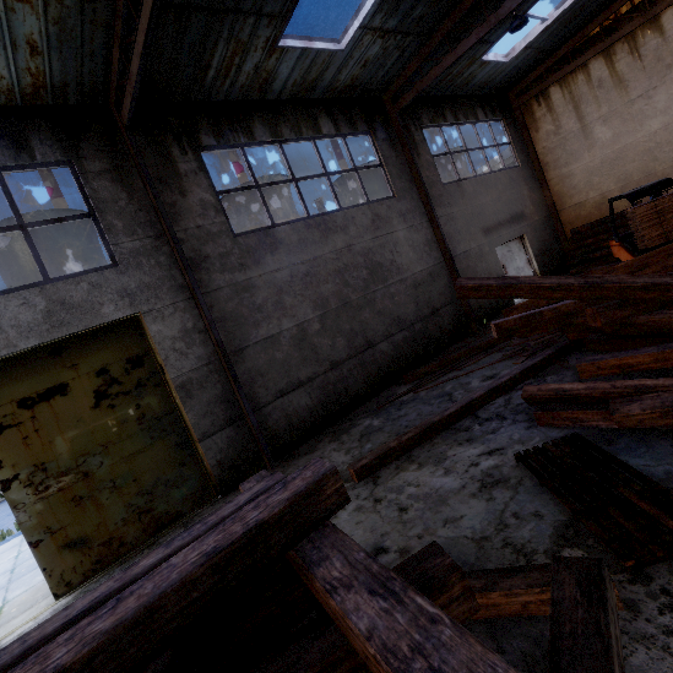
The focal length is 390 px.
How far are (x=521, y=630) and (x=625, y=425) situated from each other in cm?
280

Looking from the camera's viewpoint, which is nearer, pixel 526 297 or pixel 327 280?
pixel 526 297

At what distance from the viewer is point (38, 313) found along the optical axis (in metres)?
6.27

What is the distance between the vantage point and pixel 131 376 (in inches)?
280

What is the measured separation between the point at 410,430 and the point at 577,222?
49.0ft

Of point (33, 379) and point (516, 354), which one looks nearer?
point (33, 379)

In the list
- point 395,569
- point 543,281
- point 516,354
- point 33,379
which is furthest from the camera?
point 516,354

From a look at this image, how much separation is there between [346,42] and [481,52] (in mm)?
5891

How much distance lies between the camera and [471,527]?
13.8ft

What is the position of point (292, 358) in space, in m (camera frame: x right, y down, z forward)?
(-1.02, 0.50, 8.89)

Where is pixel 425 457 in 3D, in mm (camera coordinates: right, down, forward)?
(1342, 1842, 6030)

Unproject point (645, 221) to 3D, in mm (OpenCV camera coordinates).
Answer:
(6890, -2578, 9047)

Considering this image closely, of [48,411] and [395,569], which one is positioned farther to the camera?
[48,411]

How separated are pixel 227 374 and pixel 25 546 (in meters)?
7.55

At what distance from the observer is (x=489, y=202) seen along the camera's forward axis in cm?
1466

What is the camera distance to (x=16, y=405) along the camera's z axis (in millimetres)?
6098

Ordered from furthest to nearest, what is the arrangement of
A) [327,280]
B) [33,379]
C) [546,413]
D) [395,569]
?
[327,280] > [33,379] > [546,413] > [395,569]

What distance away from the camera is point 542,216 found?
1685cm

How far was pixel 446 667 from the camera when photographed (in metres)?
1.13

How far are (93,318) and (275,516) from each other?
20.7 ft

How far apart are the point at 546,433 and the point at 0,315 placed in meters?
8.30

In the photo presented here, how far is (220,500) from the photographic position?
748 centimetres

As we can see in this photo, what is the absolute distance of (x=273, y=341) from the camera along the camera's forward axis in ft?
28.5
